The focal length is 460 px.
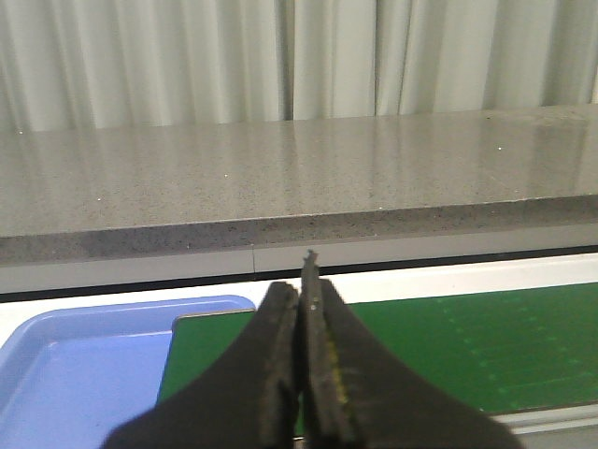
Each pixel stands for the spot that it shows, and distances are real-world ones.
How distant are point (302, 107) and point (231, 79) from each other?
196 millimetres

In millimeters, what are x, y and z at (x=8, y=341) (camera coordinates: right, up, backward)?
(-303, -144, -480)

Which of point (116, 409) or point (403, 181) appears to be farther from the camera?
point (403, 181)

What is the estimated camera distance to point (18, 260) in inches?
23.51

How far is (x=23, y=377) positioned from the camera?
1.540ft

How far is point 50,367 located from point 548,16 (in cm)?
129.9

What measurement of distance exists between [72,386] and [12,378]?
0.193 ft

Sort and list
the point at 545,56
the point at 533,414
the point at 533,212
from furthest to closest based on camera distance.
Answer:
the point at 545,56, the point at 533,212, the point at 533,414

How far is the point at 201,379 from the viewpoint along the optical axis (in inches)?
2.76

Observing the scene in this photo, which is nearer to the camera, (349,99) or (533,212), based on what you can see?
(533,212)

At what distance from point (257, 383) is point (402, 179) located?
69.1 centimetres

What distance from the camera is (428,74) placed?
1217 mm

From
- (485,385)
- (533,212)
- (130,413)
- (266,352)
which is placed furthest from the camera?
(533,212)

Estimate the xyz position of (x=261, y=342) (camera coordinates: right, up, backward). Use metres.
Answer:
(-0.007, -0.025, -0.082)

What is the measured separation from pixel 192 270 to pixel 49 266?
18.4cm

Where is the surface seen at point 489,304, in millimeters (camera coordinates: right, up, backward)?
(185, -98, -451)

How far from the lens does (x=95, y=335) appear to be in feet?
1.728

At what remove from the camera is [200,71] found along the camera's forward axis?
3.769 feet

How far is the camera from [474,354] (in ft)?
1.281

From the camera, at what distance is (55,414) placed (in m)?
0.427

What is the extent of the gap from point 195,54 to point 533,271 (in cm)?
88.9

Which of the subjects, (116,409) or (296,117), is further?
(296,117)

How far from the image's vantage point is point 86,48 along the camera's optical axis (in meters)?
1.079
